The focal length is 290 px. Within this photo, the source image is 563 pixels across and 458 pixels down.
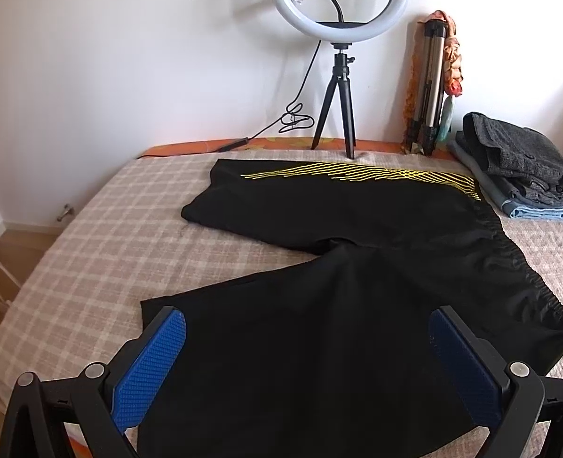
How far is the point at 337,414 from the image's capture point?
0.629ft

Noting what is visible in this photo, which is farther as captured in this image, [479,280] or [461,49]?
[461,49]

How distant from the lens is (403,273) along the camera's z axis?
0.29 meters

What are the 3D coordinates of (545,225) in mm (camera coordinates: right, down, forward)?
(467, -3, 355)

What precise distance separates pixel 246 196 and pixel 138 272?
193 mm

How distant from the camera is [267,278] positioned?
29.7cm

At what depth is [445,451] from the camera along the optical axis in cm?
15.0

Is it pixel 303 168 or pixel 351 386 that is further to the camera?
pixel 303 168

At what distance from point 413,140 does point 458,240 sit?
0.32 metres

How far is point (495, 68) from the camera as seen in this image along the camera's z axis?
1.501 ft

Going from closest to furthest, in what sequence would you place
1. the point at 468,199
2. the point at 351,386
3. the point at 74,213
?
the point at 351,386 → the point at 468,199 → the point at 74,213

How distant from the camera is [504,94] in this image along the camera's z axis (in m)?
0.49

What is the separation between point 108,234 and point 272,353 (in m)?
0.33

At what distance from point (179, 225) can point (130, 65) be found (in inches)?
19.43

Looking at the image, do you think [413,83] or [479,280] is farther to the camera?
[413,83]

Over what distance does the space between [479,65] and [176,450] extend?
2.695 feet

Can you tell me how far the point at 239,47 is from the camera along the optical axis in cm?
53.6

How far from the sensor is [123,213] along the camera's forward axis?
44.5cm

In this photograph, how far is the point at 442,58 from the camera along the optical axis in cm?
42.9

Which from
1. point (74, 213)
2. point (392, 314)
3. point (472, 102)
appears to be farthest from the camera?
point (74, 213)

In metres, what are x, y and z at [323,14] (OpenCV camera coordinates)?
(0.075, -0.435, 0.465)

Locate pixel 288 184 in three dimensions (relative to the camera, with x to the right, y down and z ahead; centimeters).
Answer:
(1.1, -7.2, 46.5)

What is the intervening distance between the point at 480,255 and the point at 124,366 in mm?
369
